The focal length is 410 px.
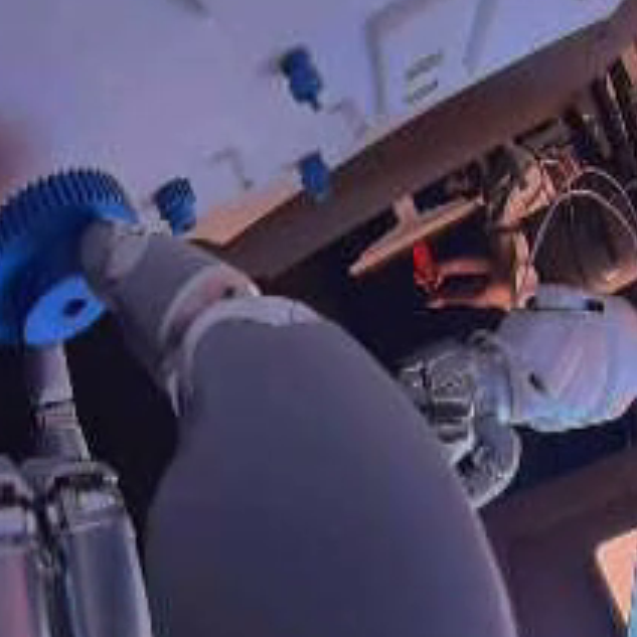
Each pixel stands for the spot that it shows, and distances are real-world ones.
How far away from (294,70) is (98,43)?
3.42 inches

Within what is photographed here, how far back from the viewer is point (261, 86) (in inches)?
6.94

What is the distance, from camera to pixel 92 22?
92 mm

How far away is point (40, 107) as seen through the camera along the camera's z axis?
103 mm

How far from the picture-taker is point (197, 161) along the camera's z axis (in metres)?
0.207

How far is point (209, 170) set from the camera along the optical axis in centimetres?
22.6

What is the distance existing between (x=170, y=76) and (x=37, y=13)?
0.198 feet

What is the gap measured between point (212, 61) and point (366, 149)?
226 mm

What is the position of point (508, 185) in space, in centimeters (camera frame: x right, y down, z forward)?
(69.8, -38.8, 145.9)

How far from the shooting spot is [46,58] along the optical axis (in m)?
0.090

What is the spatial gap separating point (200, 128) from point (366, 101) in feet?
0.391

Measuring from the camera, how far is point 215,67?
0.479 ft

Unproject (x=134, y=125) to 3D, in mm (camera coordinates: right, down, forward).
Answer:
(-67, -64, 145)

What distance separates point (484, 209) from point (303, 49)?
1.620 metres

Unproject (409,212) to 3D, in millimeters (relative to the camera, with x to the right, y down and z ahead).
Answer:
(371, -337, 1680)

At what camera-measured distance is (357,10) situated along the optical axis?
0.536ft

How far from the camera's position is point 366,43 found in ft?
0.624

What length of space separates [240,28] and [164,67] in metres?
0.029
